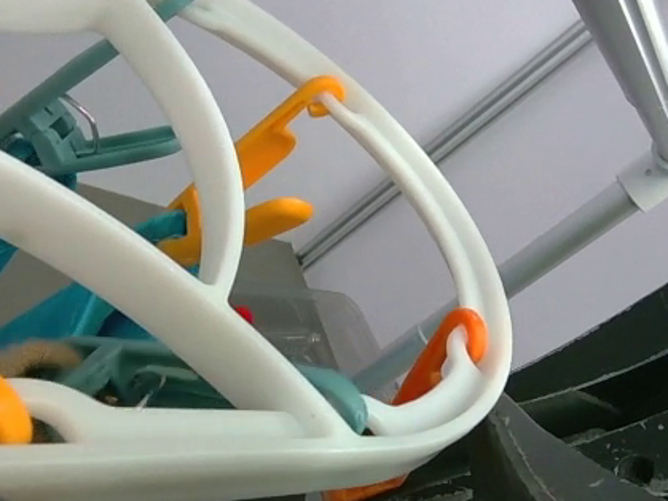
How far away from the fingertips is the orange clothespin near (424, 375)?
around 2.5 centimeters
